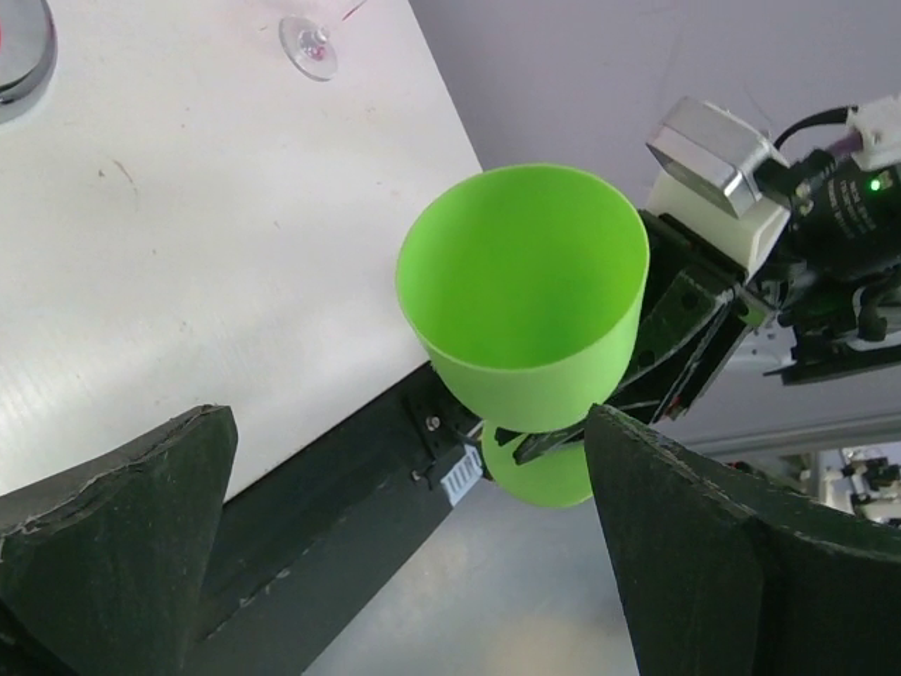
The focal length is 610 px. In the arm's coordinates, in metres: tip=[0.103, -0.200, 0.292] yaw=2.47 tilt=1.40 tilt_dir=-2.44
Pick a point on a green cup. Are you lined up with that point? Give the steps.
Green cup: at (521, 268)
Where the gripper would land, going straight down: (28, 529)
Error right in the image ≈ 0.080 m
Error up in the image ≈ 0.085 m
Image right, in the arm's axes = (cos(yaw), sin(yaw)) = (cos(2.47), sin(2.47)) = (-0.783, 0.622)
Image up, in the arm's axes = (-sin(yaw), cos(yaw)) = (-0.622, -0.783)
Move = error right × image right + error up × image up = 0.080 × (-0.783, 0.622) + 0.085 × (-0.622, -0.783) = (-0.116, -0.017) m
Goal = tip + move = (0.103, -0.200) + (-0.116, -0.017) = (-0.013, -0.217) m
Distance to move = √((-0.116)² + (-0.017)²) = 0.117 m
Lined up (within 0.02 m)? 0.117 ≥ 0.02, so no
